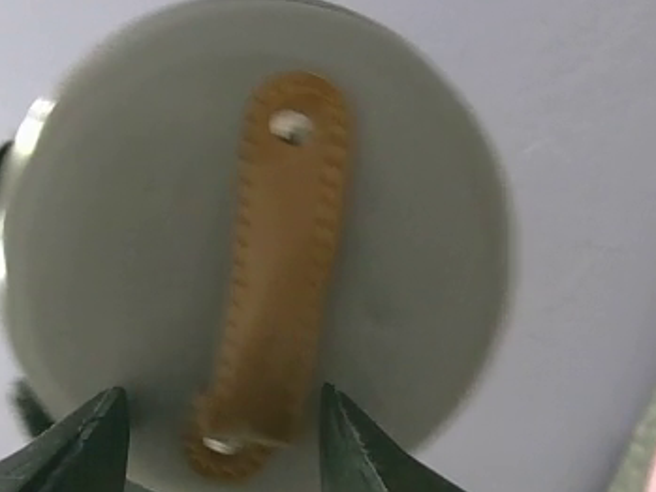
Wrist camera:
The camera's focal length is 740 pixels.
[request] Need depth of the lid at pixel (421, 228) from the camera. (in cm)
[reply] 14.8 cm or so.
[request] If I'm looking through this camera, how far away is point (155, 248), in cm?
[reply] 14.2 cm, roughly.
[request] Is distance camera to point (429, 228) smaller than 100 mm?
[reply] no
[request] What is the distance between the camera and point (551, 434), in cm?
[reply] I'd estimate 75.4 cm.
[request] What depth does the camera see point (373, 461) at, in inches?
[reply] Somewhere near 4.0 in.
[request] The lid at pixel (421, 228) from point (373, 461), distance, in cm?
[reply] Estimated: 5.8 cm.
